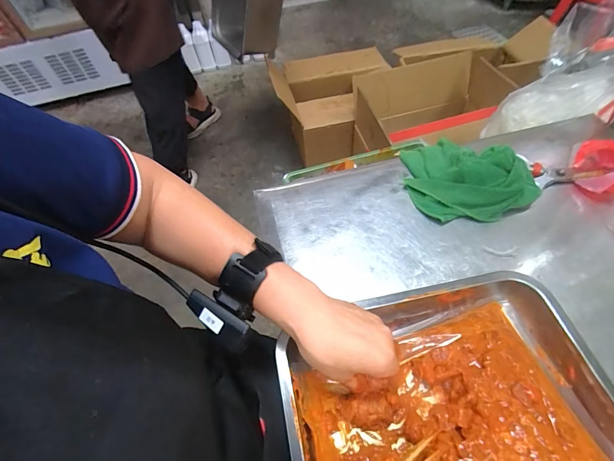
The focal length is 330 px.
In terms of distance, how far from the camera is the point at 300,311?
11.39 inches

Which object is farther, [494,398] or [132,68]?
[132,68]

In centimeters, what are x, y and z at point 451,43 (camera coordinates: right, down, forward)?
(62.9, -81.4, 145.4)

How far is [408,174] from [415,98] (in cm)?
86.7

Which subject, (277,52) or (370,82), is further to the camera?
(277,52)

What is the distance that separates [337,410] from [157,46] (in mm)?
1201

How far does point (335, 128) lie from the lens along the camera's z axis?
1.30 metres

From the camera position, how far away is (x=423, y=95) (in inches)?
48.72

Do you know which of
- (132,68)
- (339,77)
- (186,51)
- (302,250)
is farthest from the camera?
(186,51)

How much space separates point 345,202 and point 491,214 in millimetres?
196

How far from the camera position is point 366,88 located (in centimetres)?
119.9

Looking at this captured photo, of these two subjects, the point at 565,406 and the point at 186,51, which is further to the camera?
the point at 186,51

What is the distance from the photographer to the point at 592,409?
1.008ft

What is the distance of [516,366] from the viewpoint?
0.33 metres

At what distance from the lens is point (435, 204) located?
468mm

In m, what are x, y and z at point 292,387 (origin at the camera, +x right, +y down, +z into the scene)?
(-0.014, 0.146, 0.312)

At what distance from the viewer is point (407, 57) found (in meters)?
1.48

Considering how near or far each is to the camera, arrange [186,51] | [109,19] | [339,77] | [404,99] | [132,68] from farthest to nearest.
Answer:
[186,51]
[339,77]
[404,99]
[132,68]
[109,19]

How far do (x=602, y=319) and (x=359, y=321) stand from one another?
28.6 centimetres

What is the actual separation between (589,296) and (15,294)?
0.52 metres

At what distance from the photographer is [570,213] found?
0.46 m

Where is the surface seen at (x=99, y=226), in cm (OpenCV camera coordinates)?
(-16.2, -0.3, 26.0)

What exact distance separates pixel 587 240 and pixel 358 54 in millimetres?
1302
